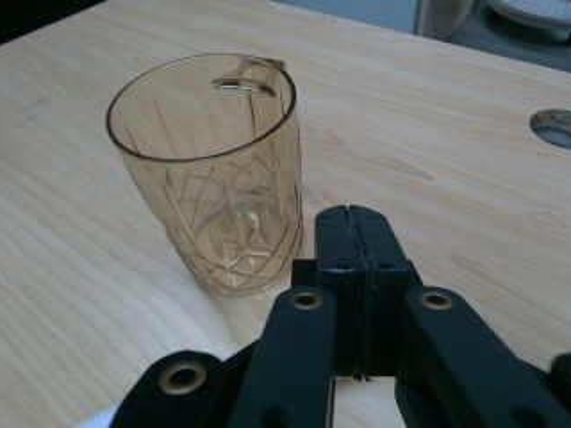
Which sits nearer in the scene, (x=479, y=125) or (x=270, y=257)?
(x=270, y=257)

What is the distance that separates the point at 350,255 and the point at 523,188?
214mm

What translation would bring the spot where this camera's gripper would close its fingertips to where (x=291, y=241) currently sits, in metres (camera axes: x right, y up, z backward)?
(-0.014, -0.006, -0.093)

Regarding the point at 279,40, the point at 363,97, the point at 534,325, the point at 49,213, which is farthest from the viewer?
the point at 279,40

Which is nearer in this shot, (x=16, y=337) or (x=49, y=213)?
(x=16, y=337)

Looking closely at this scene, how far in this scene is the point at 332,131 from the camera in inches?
11.72

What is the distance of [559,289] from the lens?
194 millimetres

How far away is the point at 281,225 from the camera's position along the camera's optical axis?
0.617ft

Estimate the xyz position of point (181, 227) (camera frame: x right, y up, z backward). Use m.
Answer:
(-0.046, -0.006, -0.176)

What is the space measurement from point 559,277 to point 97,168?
1.016ft

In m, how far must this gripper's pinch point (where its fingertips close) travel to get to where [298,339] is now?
0.053

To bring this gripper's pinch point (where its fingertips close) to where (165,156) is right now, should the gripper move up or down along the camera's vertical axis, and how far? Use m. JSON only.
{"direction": "up", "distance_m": 0.038}

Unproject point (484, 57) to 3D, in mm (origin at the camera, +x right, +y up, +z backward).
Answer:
(187, 147, -350)

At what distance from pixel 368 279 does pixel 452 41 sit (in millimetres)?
1720

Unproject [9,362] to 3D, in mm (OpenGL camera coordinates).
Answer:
(-137, -75, -203)

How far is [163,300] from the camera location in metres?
0.217

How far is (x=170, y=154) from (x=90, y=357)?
0.110 metres

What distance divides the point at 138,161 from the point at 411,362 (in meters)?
0.123

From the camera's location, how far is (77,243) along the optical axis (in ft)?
0.820

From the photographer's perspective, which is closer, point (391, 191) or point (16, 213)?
point (391, 191)

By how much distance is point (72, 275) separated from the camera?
23.4cm

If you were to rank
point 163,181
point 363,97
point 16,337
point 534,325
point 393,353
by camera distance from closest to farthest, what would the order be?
point 393,353
point 163,181
point 534,325
point 16,337
point 363,97

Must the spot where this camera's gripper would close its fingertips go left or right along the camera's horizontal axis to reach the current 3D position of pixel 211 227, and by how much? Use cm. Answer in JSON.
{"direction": "left", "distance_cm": 5.0}

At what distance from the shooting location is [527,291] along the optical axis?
0.196m

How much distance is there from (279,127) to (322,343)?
107 mm

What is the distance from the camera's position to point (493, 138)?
27.5 centimetres

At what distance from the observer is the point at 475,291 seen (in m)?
0.199
